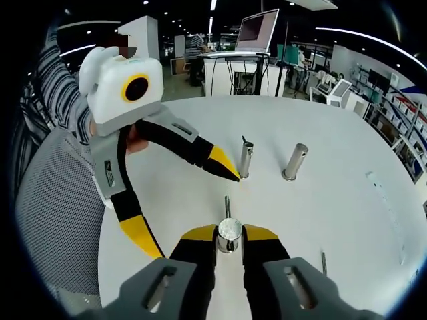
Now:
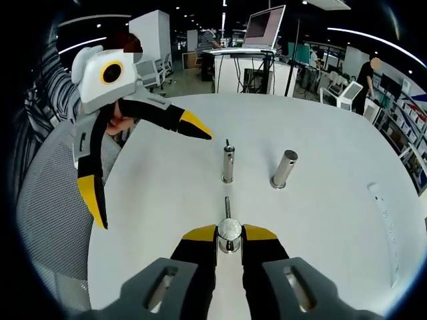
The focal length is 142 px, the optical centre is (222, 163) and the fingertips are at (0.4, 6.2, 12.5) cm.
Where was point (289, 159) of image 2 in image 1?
[301, 150]
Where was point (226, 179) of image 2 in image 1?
[242, 174]
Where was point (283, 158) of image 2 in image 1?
[294, 151]
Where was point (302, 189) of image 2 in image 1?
[310, 179]
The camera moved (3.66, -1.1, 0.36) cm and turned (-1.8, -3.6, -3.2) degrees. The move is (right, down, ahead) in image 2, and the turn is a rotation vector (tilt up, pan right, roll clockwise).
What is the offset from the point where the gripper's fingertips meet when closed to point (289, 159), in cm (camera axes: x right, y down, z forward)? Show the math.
In image 1: (301, 150)
Lens distortion: too large to triangulate
Depth ≈ 16.4 cm
Right of the camera ≈ 8.4 cm
Down from the camera ≈ -0.5 cm
From the fingertips = (right, down, depth) - fingertips = (8.4, -0.5, 16.4) - (0.4, 6.2, 12.5) = (8.0, -6.7, 3.9) cm
Between the fingers? no
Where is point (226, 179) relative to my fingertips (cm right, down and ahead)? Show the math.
In image 1: (242, 174)
Lens distortion: small
Corrected for the turn = (242, 174) rotated by (1.8, 3.6, 3.2) degrees = (251, 171)
Disparity in x = 251 - 226 = 25 px
Pixels from centre = 251 - 222 = 29 px
Depth = (focal length · move right - pixels from centre · move ahead) / disparity = (142 · 3.66 - 29 · 0.36) / 25 = (519.72 - 10.44) / 25 = 509.28 / 25 = 20.4 cm
Right of the camera = (x - centre x) · depth / focal length = (226 - 222) · 20.4 / 142 = 0.6 cm
Down from the camera = (y - centre y) · depth / focal length = (179 - 163) · 20.4 / 142 = 2.3 cm
From the fingertips = (right, down, depth) - fingertips = (0.6, 2.3, 20.4) - (0.4, 6.2, 12.5) = (0.2, -3.9, 7.9) cm
Between the fingers? no
